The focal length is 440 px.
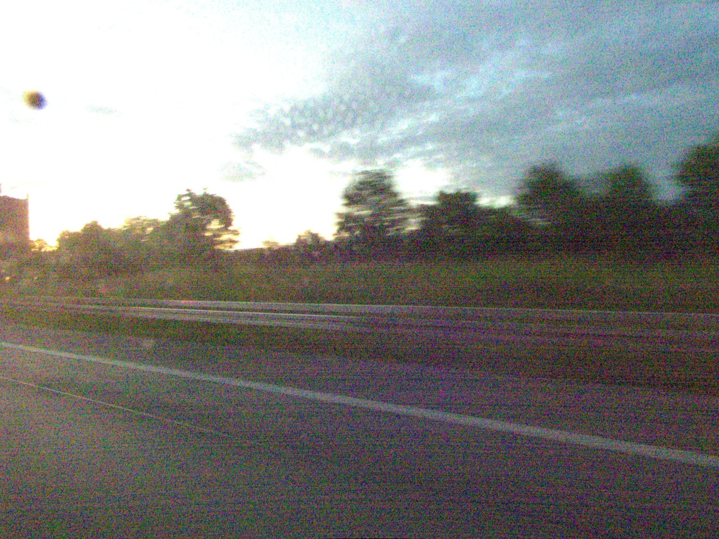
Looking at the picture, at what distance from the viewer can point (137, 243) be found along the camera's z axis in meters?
63.2

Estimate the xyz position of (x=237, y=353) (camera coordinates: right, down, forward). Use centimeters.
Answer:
(-254, 170, 925)

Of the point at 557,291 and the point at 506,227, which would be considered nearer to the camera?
the point at 557,291

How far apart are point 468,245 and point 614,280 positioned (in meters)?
34.3

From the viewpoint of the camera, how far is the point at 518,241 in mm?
41405

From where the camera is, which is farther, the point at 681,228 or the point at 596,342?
the point at 681,228

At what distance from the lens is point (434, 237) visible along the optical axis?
52.9m

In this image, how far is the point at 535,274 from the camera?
12689 mm

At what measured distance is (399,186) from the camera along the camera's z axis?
2776 centimetres

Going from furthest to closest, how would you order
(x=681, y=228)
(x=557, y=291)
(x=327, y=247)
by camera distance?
(x=327, y=247), (x=681, y=228), (x=557, y=291)

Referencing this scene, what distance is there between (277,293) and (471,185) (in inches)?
1562

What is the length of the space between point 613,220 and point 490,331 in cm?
3297

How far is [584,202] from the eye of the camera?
38.7 metres

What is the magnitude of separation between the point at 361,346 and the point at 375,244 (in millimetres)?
18067

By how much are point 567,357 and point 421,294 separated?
612 cm

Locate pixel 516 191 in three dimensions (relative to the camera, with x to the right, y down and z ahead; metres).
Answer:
(14.64, -7.01, 41.00)

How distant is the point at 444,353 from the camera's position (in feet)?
26.8

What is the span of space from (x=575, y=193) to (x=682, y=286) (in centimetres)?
3273

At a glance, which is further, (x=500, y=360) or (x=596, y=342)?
(x=500, y=360)

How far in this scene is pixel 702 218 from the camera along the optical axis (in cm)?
2978

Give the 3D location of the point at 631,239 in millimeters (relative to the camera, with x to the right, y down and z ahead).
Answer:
(20489, -2177, 32803)

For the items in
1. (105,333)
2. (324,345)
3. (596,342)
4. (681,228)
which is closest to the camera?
(596,342)

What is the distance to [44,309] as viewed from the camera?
18306mm
